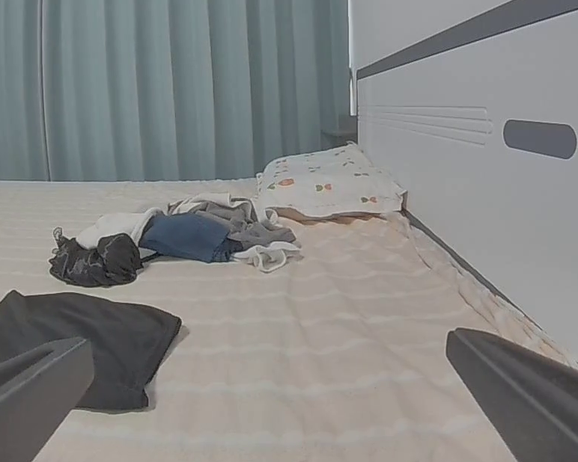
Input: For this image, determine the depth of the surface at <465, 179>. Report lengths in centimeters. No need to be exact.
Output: 67cm
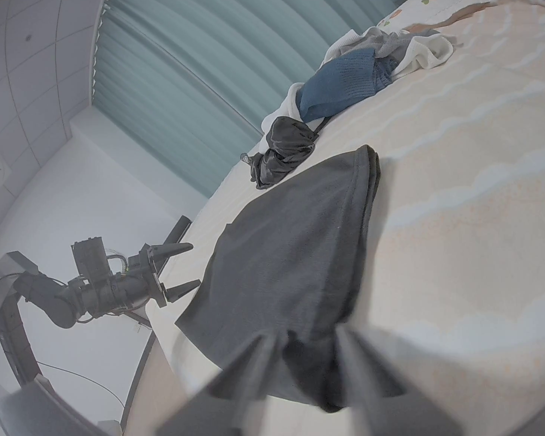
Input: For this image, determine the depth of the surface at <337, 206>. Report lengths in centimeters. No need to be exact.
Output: 15cm
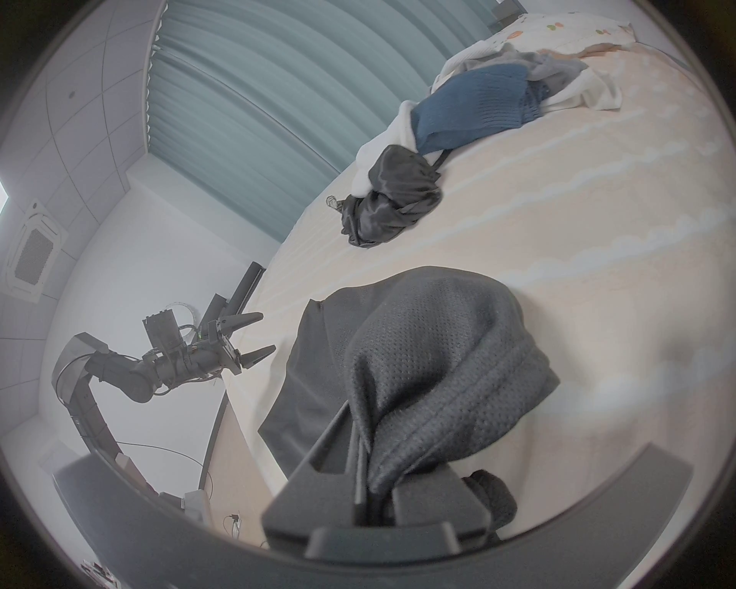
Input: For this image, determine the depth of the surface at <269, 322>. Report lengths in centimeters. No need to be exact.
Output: 54cm
